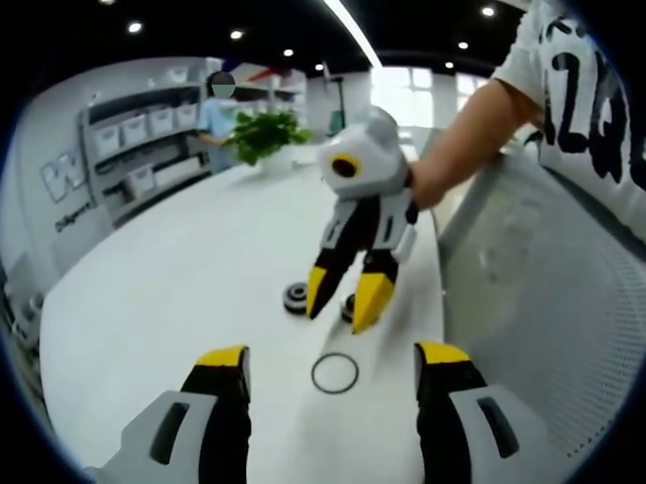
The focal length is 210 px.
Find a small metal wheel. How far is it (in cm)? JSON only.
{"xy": [295, 296], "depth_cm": 24.0}
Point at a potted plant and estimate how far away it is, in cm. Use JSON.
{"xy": [260, 135], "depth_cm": 73.7}
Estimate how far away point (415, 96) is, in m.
3.53
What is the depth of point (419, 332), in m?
0.20
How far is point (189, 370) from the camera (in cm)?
17.1
